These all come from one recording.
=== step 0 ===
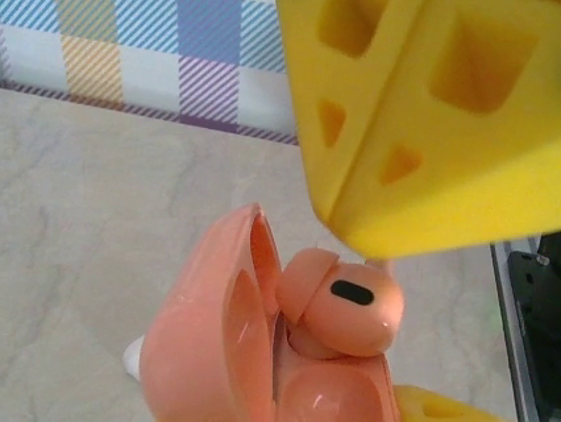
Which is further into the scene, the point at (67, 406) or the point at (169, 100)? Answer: point at (169, 100)
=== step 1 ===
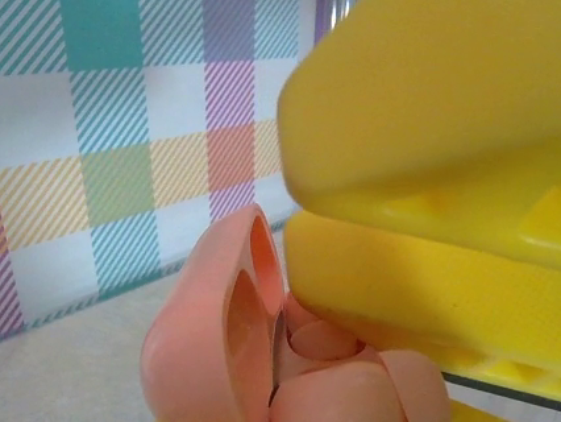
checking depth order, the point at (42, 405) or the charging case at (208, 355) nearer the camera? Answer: charging case at (208, 355)
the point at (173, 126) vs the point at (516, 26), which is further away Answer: point at (173, 126)
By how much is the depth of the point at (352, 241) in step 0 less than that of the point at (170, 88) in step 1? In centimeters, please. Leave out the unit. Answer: 57.9
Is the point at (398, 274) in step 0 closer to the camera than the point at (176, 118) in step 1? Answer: yes
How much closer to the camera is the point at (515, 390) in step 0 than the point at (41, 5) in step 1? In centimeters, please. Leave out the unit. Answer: 13.2
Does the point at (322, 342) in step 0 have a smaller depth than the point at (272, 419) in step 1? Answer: no
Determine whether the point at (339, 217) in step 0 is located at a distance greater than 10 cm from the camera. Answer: no
